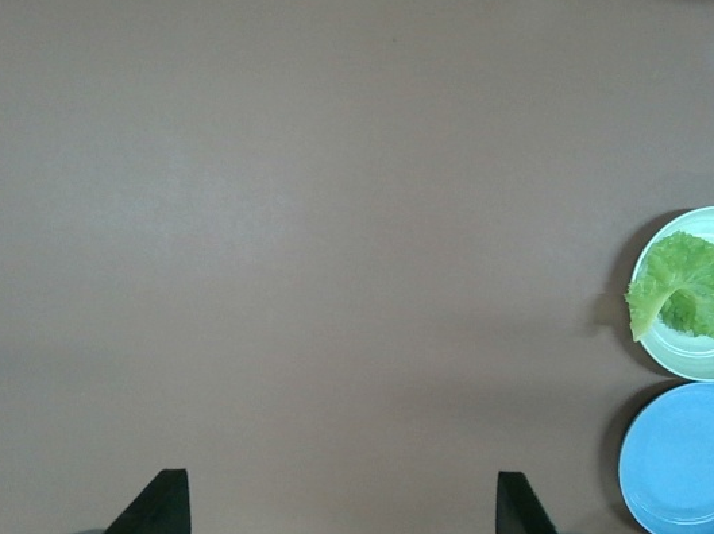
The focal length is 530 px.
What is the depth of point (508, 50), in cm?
58.0
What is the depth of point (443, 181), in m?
0.59
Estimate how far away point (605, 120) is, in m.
0.59
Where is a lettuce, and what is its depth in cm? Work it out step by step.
Position in the image: (689, 287)
Edges: (689, 233), (689, 335)
Size in pixels = 335 - 233 = 102 px
Actual size ≈ 11.6 cm
Distance = focal length * actual size / size in pixels = 530 * 11.6 / 102 = 60.3 cm
